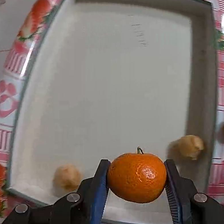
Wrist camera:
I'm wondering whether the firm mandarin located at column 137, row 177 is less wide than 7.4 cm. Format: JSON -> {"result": true}
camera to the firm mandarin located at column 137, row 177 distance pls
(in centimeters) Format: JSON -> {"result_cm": 9.3}
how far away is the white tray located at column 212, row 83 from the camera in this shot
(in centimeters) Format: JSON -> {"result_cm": 18.3}
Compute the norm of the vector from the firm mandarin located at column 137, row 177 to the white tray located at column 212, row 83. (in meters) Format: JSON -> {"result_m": 0.143}
